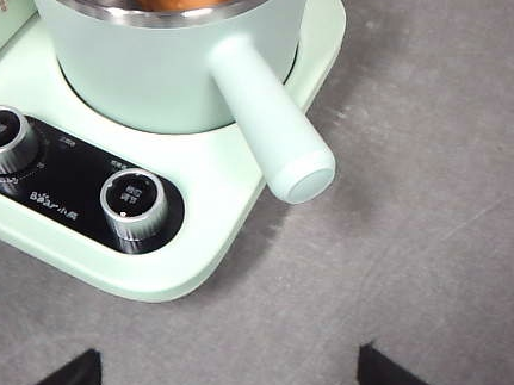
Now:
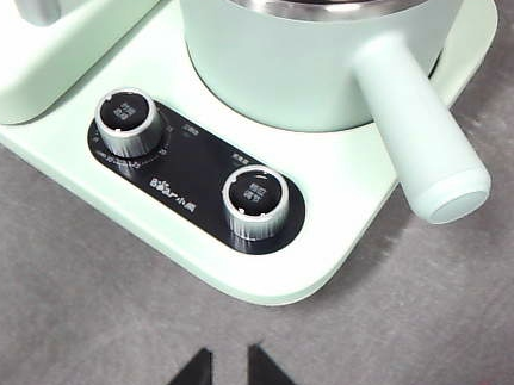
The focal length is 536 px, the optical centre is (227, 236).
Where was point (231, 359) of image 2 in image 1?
[133, 360]
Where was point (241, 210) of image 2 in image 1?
[122, 213]
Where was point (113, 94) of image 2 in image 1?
out of view
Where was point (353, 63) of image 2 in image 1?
[209, 65]
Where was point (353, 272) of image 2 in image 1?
[242, 262]
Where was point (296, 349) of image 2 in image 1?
[195, 341]
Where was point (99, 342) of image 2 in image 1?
out of view
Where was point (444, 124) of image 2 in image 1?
[287, 113]
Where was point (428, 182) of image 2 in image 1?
[280, 166]
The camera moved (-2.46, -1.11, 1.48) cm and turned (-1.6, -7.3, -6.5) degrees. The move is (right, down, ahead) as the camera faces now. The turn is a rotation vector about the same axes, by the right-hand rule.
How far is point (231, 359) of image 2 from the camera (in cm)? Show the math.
Match in image 1: (133, 360)
Lens distortion: small
Without the rotation = (133, 360) rotated by (1.6, 7.3, 6.5) degrees = (190, 335)
Disparity in x = 190 - 231 = -41 px
Pixels from centre = 190 - 227 = -37 px
Depth = (focal length · move right - pixels from centre · move ahead) / disparity = (536 · (-2.46) - (-37) · 1.48) / (-41) = (-1318.56 - (-54.76)) / (-41) = -1263.8 / (-41) = 30.8 cm
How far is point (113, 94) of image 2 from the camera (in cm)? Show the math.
Match in image 1: out of view, so can't triangulate
Depth by eye ≈ 29.1 cm
